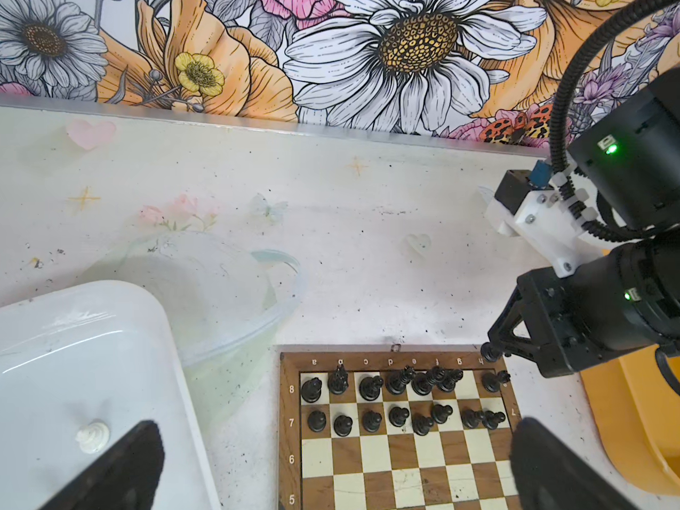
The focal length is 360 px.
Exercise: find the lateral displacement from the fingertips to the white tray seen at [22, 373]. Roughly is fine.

Around 10in to the left.

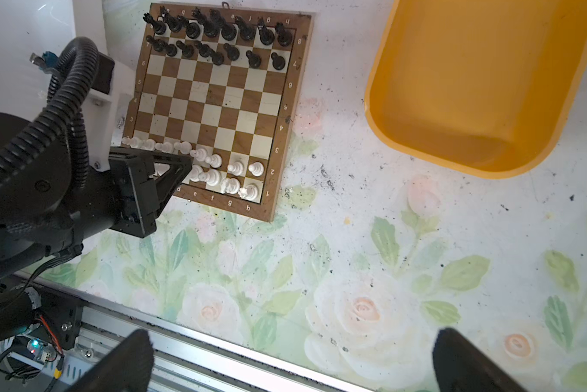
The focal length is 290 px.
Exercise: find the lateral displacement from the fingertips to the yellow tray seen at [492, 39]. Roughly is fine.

Around 9in to the right.

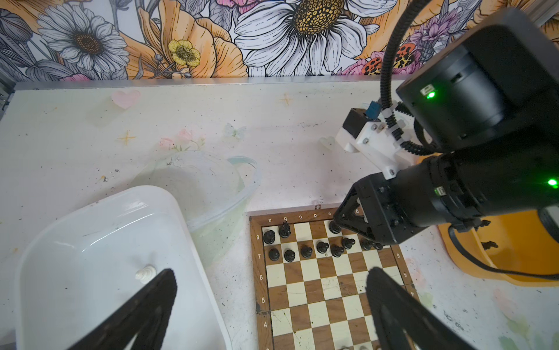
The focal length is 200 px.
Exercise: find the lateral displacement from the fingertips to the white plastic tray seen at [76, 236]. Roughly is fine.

Around 10in to the left.

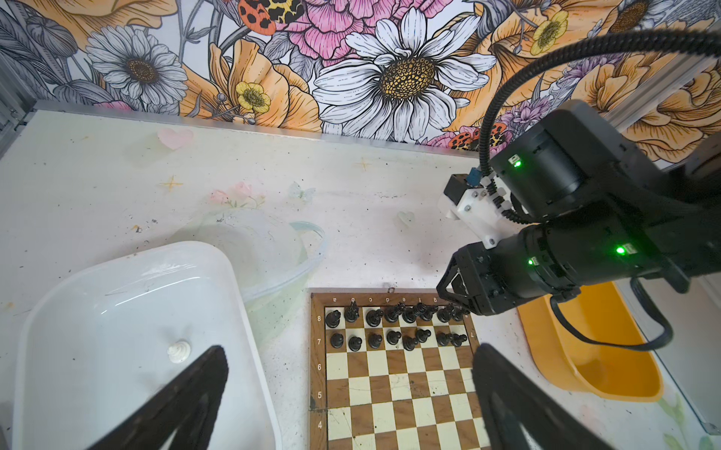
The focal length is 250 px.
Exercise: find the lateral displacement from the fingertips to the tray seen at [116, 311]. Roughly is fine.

Around 10in to the left.

